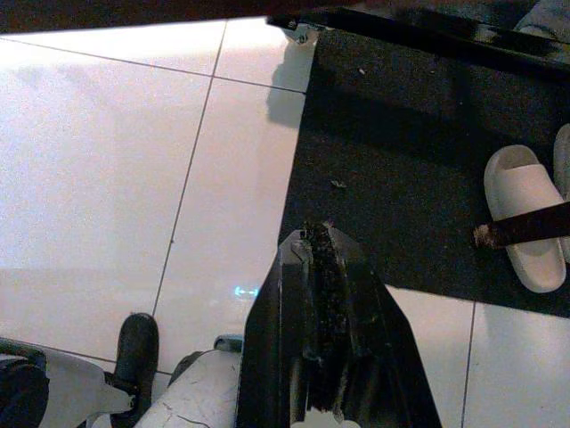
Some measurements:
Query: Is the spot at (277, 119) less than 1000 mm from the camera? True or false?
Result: True
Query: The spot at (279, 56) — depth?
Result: 747 mm
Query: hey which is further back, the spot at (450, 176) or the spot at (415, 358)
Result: The spot at (450, 176)
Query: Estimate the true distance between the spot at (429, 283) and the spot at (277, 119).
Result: 427 mm
